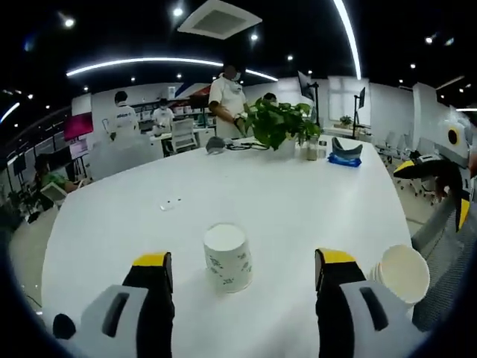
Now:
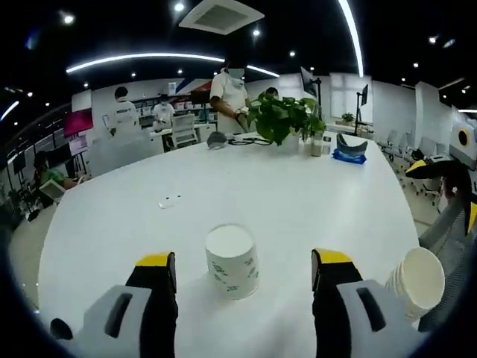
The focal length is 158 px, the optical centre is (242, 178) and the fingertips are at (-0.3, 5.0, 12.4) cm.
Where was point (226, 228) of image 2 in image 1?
[222, 226]
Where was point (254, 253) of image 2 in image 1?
[246, 248]
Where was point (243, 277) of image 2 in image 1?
[237, 270]
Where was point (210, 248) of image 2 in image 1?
[208, 243]
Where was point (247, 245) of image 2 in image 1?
[240, 240]
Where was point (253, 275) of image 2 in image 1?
[247, 269]
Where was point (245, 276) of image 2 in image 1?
[239, 269]
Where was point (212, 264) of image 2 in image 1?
[209, 258]
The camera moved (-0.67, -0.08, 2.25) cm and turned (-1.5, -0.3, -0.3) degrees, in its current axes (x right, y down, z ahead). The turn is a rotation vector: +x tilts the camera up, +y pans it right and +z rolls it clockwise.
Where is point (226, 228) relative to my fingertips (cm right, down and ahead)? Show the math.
In image 1: (222, 226)
Lens distortion: small
Corrected for the turn = (222, 226) rotated by (1.5, 0.3, 0.3) degrees = (223, 221)
Disparity in y = 221 - 228 = -7 px, too small to triangulate
Depth ≈ 17.3 cm
Right of the camera ≈ -1.8 cm
Down from the camera ≈ 5.7 cm
Offset = (right, down, depth) - fingertips = (-1.8, 5.7, 17.3) - (-0.3, 5.0, 12.4) = (-1.5, 0.7, 4.9) cm
Between the fingers? no
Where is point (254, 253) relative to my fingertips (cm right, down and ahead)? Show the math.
In image 1: (246, 248)
Lens distortion: small
Corrected for the turn = (246, 248) rotated by (1.5, 0.3, 0.3) degrees = (246, 243)
Disparity in y = 243 - 253 = -10 px
Pixels from centre = 243 - 178 = 65 px
Depth = (focal length · move down - pixels from centre · move ahead) / disparity = (158 · (-0.08) - 65 · 2.25) / (-10) = (-12.64 - 146.25) / (-10) = -158.89 / (-10) = 15.9 cm
Right of the camera ≈ 1.4 cm
Down from the camera ≈ 8.1 cm
Offset = (right, down, depth) - fingertips = (1.4, 8.1, 15.9) - (-0.3, 5.0, 12.4) = (1.7, 3.1, 3.5) cm
Between the fingers? no
